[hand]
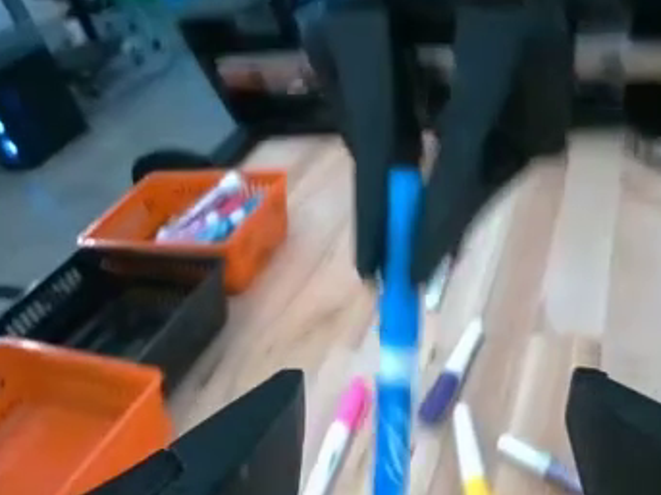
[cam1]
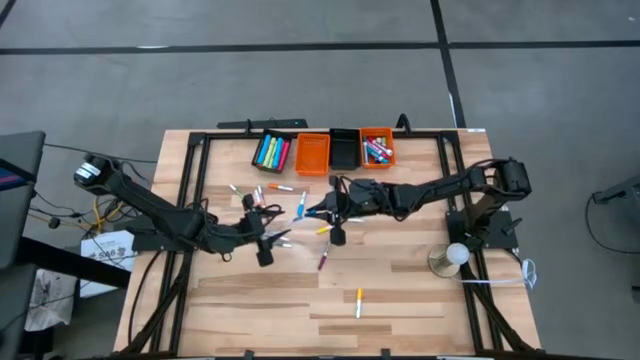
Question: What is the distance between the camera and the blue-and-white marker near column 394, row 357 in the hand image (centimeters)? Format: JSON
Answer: {"value_cm": 15.7}

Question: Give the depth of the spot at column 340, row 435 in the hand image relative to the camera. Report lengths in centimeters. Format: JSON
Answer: {"value_cm": 35.2}

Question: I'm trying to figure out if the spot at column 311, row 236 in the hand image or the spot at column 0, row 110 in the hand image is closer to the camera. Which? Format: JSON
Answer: {"value": "spot at column 311, row 236 in the hand image"}

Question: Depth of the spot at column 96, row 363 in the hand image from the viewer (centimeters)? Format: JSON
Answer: {"value_cm": 38.7}

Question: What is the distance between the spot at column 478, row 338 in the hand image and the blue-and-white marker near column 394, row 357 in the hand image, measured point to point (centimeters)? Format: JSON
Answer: {"value_cm": 25.0}

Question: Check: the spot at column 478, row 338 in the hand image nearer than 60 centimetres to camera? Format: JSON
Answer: {"value": true}

